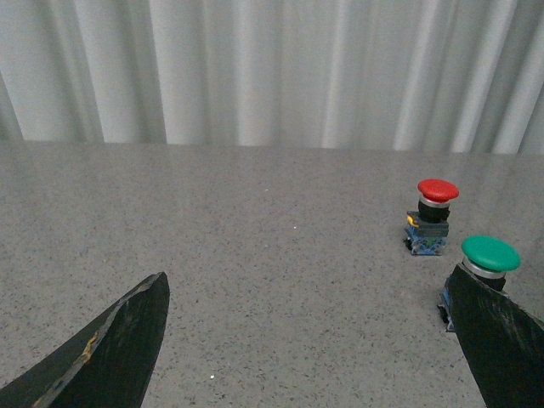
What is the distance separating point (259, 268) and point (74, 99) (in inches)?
23.01

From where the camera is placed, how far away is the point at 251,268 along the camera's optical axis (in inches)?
13.54

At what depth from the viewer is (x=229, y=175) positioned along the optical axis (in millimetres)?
548

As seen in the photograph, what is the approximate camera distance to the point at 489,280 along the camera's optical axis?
0.243m

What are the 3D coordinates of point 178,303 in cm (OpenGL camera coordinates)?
(-8.3, -8.3, -30.0)

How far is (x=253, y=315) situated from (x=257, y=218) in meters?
0.162

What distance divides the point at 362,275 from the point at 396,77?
425 mm

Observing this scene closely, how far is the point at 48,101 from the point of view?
65.8 centimetres

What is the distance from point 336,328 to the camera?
0.278m

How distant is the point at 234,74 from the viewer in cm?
61.3

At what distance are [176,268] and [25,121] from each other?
1.832ft

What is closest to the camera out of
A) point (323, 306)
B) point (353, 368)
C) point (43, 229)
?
point (353, 368)

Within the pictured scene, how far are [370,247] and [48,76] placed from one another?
2.183 feet

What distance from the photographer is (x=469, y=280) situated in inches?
3.60

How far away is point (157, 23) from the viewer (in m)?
0.571

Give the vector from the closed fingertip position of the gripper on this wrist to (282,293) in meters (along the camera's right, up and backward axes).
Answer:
(0.001, -0.057, -0.211)

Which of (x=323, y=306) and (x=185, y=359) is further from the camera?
(x=323, y=306)

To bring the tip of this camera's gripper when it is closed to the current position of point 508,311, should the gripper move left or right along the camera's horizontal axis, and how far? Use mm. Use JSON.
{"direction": "right", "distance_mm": 47}

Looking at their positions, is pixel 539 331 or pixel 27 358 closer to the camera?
pixel 539 331

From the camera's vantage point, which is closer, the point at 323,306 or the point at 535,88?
the point at 323,306

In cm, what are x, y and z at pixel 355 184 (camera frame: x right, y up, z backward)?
(12.9, 3.7, -52.0)

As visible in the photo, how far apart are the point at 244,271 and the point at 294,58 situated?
428 mm

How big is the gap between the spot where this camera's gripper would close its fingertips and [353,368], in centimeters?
18.0

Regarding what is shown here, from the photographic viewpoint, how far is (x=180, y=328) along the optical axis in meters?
0.276

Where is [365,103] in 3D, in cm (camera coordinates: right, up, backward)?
(17.5, 19.8, -63.3)

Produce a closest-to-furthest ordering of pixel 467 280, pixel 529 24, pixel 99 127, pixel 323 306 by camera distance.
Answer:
pixel 467 280
pixel 323 306
pixel 529 24
pixel 99 127

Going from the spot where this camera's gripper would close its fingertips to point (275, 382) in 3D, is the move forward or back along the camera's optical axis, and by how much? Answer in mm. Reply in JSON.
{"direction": "forward", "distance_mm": 134}
